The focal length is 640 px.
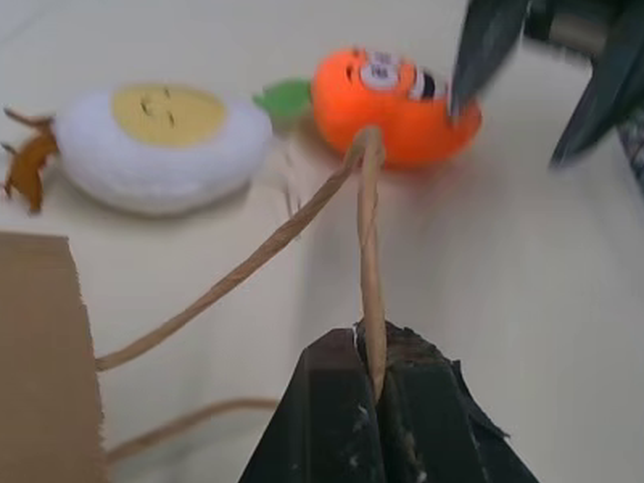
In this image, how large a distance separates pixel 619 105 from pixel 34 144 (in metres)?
0.226

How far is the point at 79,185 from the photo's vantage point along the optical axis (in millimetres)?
274

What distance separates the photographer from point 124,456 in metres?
0.194

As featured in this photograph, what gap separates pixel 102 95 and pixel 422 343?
0.246m

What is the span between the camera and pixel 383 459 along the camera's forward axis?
6.6 cm

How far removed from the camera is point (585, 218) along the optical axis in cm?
34.2

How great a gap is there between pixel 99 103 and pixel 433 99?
0.151 metres

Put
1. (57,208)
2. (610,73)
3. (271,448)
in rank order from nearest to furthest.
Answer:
(271,448) < (610,73) < (57,208)

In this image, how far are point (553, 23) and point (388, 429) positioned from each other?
0.162 m

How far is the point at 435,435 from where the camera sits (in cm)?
6.4

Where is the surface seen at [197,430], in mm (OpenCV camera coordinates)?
(-42, 63, 208)

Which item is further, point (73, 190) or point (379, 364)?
point (73, 190)

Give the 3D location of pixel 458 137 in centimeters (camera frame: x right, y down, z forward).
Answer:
(6.7, -5.1, 31.9)

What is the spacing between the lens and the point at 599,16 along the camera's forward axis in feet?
0.607

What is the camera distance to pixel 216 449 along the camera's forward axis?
0.671ft

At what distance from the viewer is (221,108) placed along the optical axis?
0.294 m

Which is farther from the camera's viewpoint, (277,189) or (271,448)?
(277,189)
